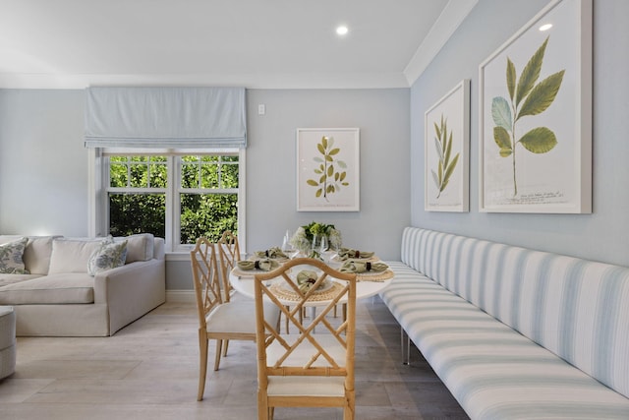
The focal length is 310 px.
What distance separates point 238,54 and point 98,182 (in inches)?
94.3

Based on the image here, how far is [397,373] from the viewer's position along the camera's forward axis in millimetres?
2170

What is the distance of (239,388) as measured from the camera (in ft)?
6.60

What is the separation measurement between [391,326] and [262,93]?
2991 millimetres

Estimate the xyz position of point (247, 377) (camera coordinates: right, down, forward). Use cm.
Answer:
(-46, 115, 213)

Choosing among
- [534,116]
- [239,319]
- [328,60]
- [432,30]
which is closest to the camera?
[534,116]

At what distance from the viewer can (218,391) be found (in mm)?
1968

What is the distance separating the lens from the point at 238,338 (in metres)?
1.87

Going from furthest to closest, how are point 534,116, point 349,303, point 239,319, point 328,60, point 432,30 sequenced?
point 328,60 → point 432,30 → point 239,319 → point 534,116 → point 349,303

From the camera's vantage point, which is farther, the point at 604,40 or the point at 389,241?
the point at 389,241

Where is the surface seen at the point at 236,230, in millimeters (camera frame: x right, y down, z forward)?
(-1009, 266, 3990)

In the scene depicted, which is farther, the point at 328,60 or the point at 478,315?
the point at 328,60

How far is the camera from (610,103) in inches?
49.1

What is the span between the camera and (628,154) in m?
1.18

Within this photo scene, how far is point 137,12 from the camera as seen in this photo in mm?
2475

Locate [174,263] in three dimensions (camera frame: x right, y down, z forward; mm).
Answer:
(-1738, 659, 3836)

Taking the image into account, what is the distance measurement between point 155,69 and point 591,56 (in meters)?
3.85

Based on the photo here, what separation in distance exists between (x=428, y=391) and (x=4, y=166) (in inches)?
204

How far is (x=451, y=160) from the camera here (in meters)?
2.60

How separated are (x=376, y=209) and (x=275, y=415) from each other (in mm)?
2513

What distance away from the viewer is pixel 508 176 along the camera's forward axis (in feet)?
6.05

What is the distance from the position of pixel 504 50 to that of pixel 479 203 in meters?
0.96

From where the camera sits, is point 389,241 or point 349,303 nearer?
point 349,303
